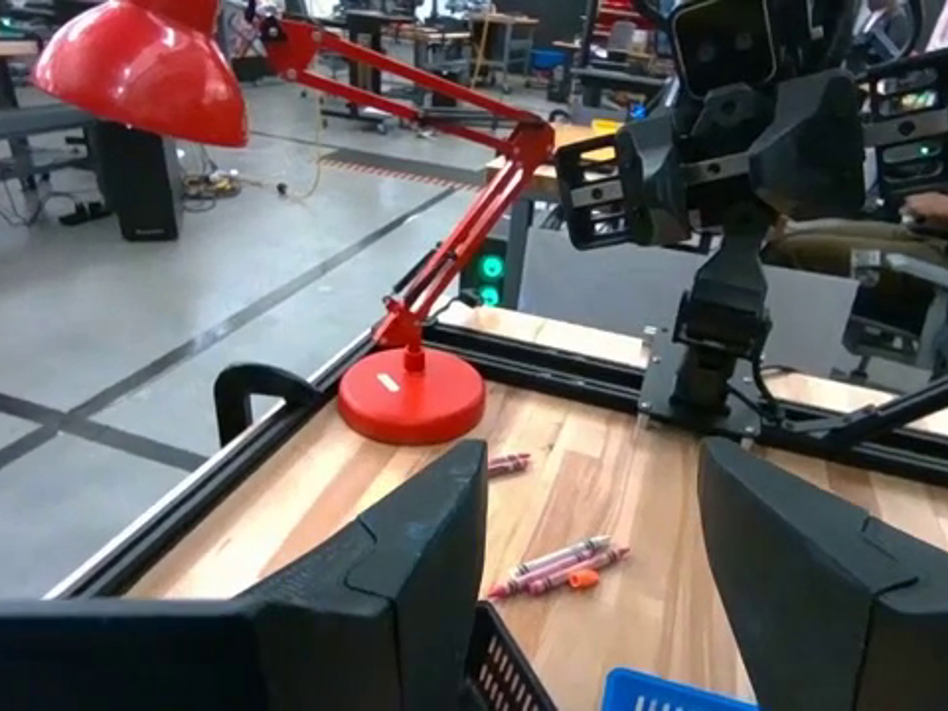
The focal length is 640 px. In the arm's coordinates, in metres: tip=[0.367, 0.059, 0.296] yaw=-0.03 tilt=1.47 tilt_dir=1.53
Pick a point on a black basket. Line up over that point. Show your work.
Black basket: at (502, 682)
Spot straight below the gripper: below the picture
Gap right in the picture ≈ -0.005 m
Gap up in the picture ≈ 0.164 m
Picture right, in the arm's axes = (cos(yaw), sin(yaw)) = (cos(-0.03), sin(-0.03)) = (1.000, -0.030)
Picture up, in the arm's axes = (-sin(yaw), cos(yaw)) = (0.030, 1.000)
Move = gap right · picture right + gap up · picture up = -0.005 · (1.000, -0.030) + 0.164 · (0.030, 1.000) = (0.000, 0.164) m
Goal = tip + move = (0.367, 0.059) + (0.000, 0.164) = (0.367, 0.223) m
Distance to move = √(0.000² + 0.164²) = 0.164 m
Lined up before the move (within 0.02 m)? 0.164 ≥ 0.02, so no
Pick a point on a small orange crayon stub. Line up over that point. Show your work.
Small orange crayon stub: at (585, 579)
Spot straight below the gripper: below the picture
Gap right in the picture ≈ 0.054 m
Gap up in the picture ≈ 0.271 m
Picture right, in the arm's axes = (cos(yaw), sin(yaw)) = (cos(-0.03), sin(-0.03)) = (1.000, -0.030)
Picture up, in the arm's axes = (-sin(yaw), cos(yaw)) = (0.030, 1.000)
Move = gap right · picture right + gap up · picture up = 0.054 · (1.000, -0.030) + 0.271 · (0.030, 1.000) = (0.062, 0.269) m
Goal = tip + move = (0.367, 0.059) + (0.062, 0.269) = (0.429, 0.328) m
Distance to move = √(0.062² + 0.269²) = 0.276 m
Lined up before the move (within 0.02 m)? 0.276 ≥ 0.02, so no
